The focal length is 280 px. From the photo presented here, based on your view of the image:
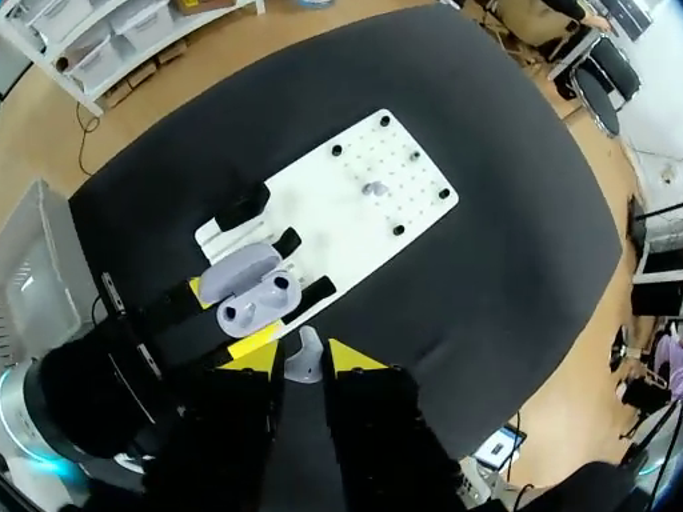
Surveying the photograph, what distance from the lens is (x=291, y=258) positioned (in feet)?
1.02

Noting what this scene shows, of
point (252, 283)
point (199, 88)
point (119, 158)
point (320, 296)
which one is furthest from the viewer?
point (199, 88)

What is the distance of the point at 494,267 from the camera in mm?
342

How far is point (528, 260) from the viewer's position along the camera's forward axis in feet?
1.15

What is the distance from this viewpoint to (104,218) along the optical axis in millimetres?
295

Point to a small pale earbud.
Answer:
[303, 363]

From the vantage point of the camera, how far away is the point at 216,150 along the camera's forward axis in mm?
321

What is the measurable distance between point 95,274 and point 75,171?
1400 mm

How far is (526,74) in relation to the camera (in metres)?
0.40

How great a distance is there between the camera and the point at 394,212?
32.8 centimetres

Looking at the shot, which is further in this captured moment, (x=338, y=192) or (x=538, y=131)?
(x=538, y=131)

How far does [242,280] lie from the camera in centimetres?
14.0

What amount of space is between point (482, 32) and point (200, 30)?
63.28 inches

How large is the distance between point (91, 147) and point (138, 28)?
0.71 m

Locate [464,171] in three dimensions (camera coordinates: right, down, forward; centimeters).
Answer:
(17.2, -11.3, 35.0)

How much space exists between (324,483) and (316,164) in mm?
425

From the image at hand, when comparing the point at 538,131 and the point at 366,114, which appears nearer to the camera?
the point at 366,114

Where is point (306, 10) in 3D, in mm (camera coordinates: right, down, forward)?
(-165, -1457, 1189)
